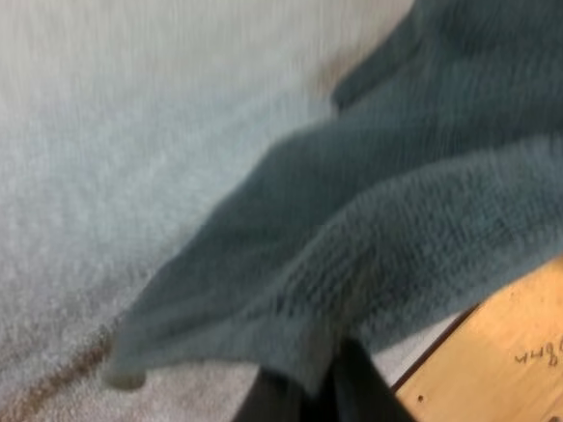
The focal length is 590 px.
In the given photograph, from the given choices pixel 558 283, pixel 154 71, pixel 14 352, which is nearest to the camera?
pixel 14 352

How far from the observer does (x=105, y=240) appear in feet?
1.248

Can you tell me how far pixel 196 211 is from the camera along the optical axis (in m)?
0.396

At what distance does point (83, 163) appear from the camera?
386 millimetres

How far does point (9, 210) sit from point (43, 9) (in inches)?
5.42

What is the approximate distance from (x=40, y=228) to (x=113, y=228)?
0.044 m

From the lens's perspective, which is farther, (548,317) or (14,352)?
(548,317)

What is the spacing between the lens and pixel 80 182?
383 millimetres

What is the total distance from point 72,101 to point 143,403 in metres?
0.200

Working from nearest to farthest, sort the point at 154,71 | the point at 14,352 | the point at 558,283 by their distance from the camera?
the point at 14,352
the point at 154,71
the point at 558,283

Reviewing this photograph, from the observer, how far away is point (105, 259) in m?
0.378

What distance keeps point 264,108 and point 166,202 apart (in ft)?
0.320

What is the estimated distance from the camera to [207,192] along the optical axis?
0.400m

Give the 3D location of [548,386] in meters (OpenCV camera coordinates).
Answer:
(0.197, 0.130, 0.433)

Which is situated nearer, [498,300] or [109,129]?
[109,129]

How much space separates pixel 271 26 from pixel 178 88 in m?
0.086

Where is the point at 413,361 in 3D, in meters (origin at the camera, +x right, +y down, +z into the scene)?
(0.093, 0.106, 0.412)

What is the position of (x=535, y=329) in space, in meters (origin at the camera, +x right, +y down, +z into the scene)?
(0.190, 0.089, 0.439)

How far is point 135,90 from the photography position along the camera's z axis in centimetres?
40.3

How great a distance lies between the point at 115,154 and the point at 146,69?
65mm

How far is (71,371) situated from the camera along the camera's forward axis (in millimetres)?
362

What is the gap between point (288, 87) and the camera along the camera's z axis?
430mm
